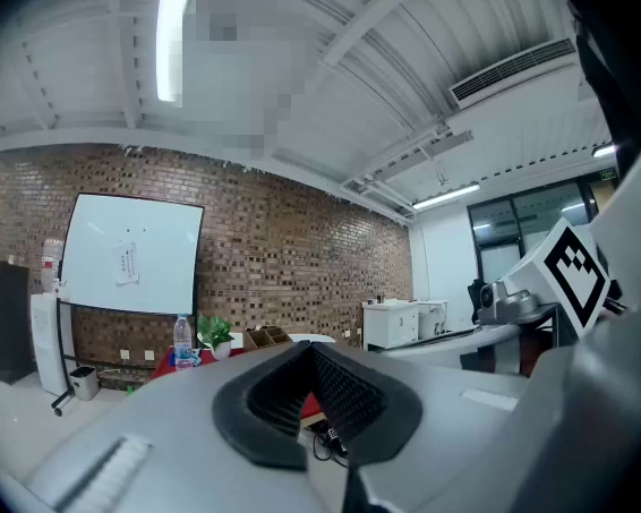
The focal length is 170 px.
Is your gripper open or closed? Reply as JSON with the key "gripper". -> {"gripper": "open"}
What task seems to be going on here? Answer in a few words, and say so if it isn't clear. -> Unclear; no object is being handled
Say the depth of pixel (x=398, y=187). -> 312 cm
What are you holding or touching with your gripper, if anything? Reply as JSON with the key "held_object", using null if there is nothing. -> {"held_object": null}
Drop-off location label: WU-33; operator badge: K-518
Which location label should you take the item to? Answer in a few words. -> WU-33
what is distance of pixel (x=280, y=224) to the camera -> 200 cm
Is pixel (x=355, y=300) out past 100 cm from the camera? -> yes
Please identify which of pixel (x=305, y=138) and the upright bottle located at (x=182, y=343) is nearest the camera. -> the upright bottle located at (x=182, y=343)
